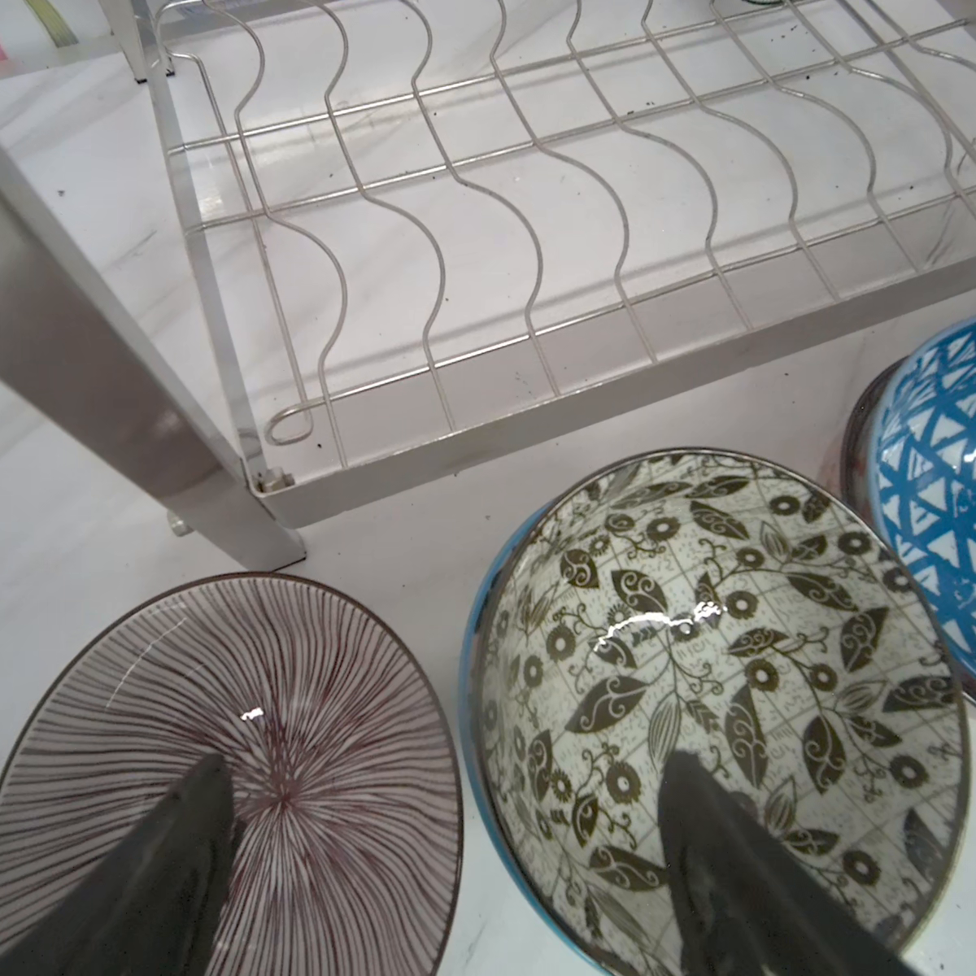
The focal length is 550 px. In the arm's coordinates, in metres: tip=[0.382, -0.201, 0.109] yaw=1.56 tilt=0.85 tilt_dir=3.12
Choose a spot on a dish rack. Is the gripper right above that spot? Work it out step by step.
Dish rack: at (523, 211)
Going straight down, the gripper lands at: (439, 767)
Offset right in the image ≈ 0.040 m
Offset up in the image ≈ 0.213 m
Image right, in the arm's axes = (cos(yaw), sin(yaw)) = (cos(1.56), sin(1.56)) = (0.011, 1.000)
Image up, in the arm's axes = (-sin(yaw), cos(yaw)) = (-1.000, 0.011)
Move = offset right × image right + offset up × image up = 0.040 × (0.011, 1.000) + 0.213 × (-1.000, 0.011) = (-0.213, 0.042) m
Target = tip + move = (0.382, -0.201) + (-0.213, 0.042) = (0.169, -0.159) m
Distance to move = √((-0.213)² + 0.042²) = 0.217 m
Lined up (within 0.02 m)? 0.217 ≥ 0.02, so no
